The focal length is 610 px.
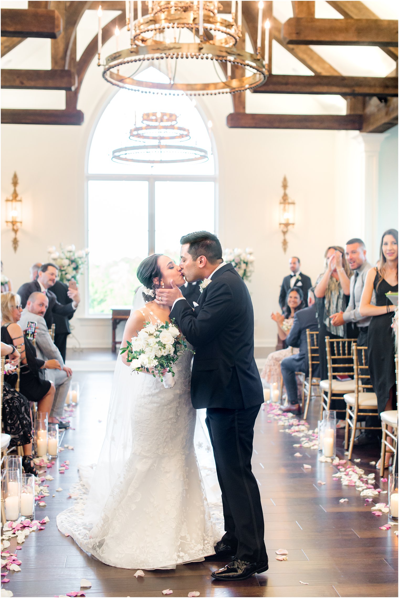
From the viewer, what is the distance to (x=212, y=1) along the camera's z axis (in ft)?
14.2

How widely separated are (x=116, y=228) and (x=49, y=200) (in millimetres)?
1565

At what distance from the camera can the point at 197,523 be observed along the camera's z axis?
11.4 ft

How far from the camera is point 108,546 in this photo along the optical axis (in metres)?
3.38

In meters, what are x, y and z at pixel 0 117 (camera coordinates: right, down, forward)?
(-3.23, -2.93, 9.88)

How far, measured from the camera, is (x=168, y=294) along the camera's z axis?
3.24 m

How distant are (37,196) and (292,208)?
5433mm

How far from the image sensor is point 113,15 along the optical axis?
39.1 feet

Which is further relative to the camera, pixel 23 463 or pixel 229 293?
pixel 23 463

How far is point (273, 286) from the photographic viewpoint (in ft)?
43.2

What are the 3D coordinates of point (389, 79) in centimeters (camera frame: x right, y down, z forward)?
(279, -322, 894)

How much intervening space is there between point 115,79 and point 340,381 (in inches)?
137

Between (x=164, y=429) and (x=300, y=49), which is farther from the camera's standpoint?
(x=300, y=49)

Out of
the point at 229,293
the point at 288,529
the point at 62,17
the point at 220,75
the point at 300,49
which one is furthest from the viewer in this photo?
the point at 220,75

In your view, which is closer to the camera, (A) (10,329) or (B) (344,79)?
(A) (10,329)

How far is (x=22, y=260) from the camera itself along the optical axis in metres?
12.8

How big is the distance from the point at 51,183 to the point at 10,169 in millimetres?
874

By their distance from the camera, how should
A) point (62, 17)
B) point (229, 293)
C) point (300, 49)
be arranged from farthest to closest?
1. point (300, 49)
2. point (62, 17)
3. point (229, 293)

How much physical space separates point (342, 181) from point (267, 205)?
1.64m

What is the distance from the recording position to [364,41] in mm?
7086

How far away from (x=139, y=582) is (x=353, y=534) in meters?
1.40

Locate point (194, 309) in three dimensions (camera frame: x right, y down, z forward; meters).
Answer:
(-0.03, 0.06, 3.35)

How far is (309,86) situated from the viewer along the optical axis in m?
8.98
